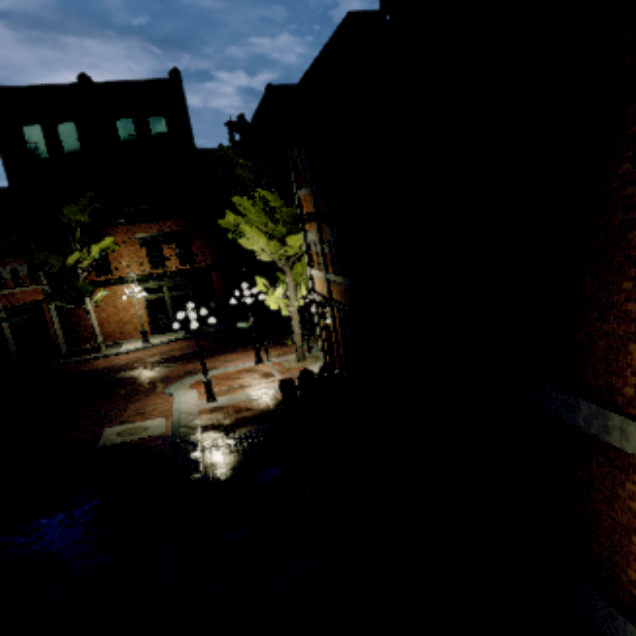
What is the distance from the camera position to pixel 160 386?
28.6 m

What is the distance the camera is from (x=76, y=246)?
37609 mm

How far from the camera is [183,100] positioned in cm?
4159

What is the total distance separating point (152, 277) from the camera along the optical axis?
1659 inches

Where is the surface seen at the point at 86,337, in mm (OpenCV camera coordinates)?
(-14242, 1662, 42117)

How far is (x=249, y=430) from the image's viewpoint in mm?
19529

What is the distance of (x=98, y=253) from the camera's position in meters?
39.4

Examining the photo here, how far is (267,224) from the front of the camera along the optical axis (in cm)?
2606

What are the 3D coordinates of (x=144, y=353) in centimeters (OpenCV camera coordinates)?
(-971, 237, 3785)

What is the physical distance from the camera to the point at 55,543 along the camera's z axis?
1420 cm

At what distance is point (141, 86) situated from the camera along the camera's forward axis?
4096cm

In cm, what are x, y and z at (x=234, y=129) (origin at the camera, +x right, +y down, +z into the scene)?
(-315, -733, 2721)
